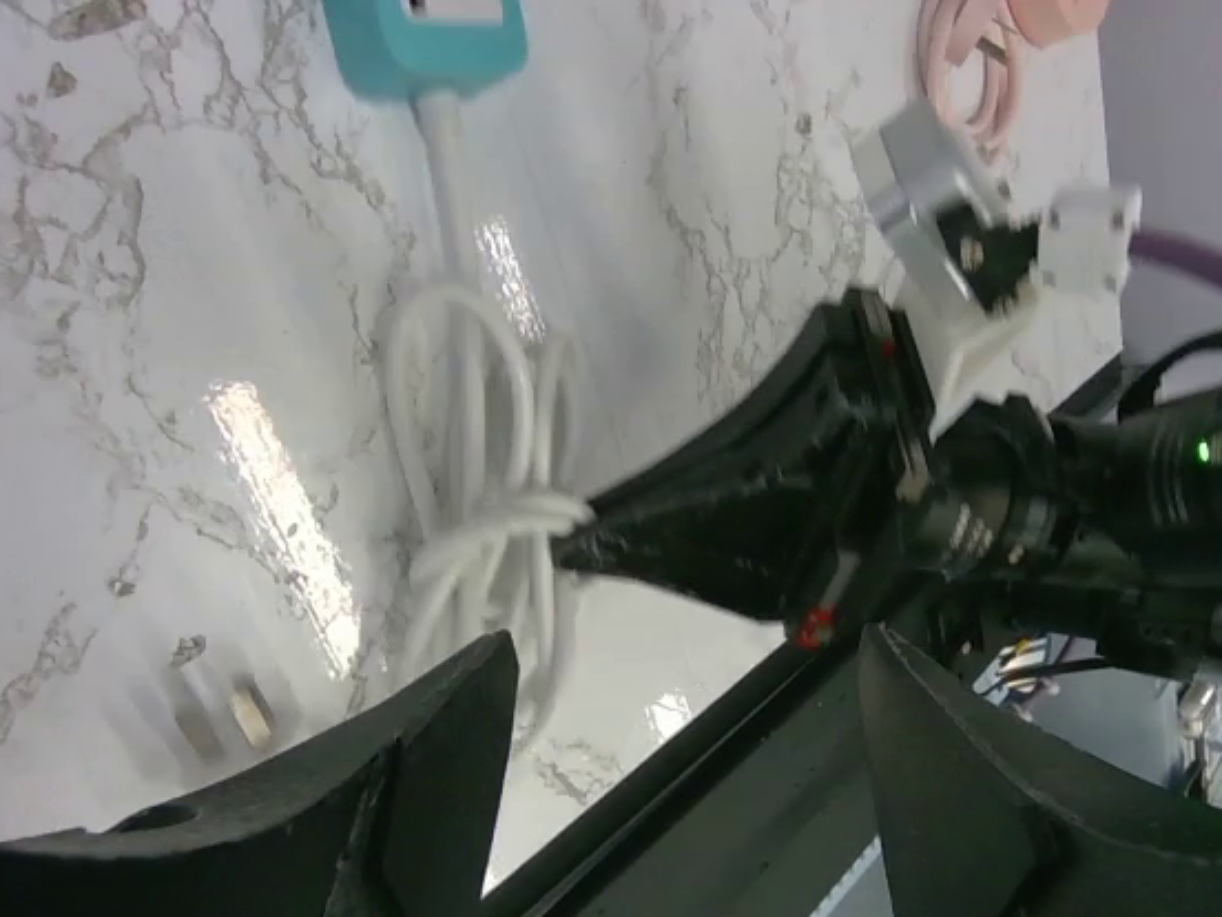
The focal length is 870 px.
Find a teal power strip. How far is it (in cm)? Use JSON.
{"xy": [401, 49], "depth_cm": 24.4}
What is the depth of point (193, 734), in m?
0.25
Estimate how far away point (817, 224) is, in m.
0.42
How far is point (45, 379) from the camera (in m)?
0.22
